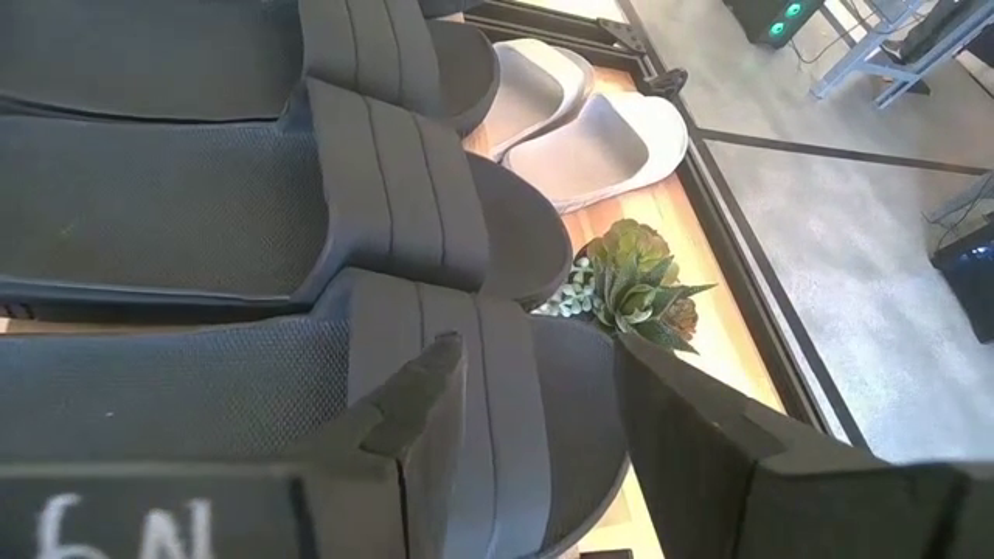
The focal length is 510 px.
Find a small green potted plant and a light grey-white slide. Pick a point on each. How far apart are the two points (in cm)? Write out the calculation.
Small green potted plant: at (623, 292), depth ~ 35.2 cm
Light grey-white slide: at (612, 152), depth ~ 52.9 cm
Difference in the image plane ~ 14.5 cm
Depth difference = 52.9 - 35.2 = 17.7 cm
Straight-line distance = sqrt(difference in the image plane**2 + depth difference**2) = sqrt(14.5**2 + 17.7**2) = 22.9 cm
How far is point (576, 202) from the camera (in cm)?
49.6
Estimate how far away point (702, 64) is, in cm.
281.5
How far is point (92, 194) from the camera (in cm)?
17.6
